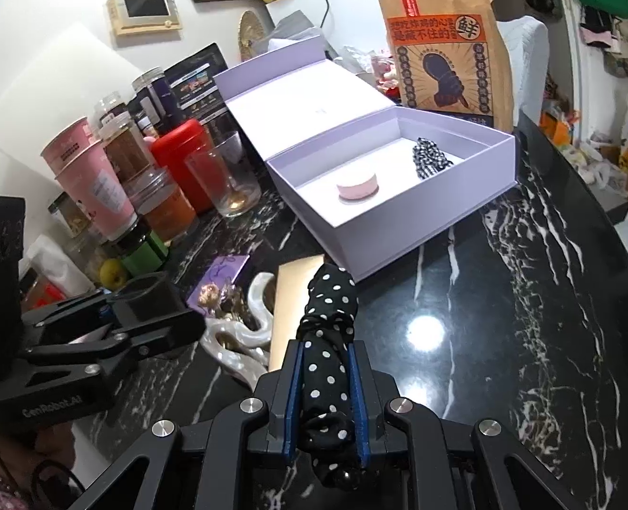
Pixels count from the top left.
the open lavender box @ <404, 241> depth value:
241mm
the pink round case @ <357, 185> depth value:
319mm
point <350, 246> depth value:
224mm
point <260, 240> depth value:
351mm
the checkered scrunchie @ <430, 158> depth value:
318mm
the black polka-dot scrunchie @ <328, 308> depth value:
120mm
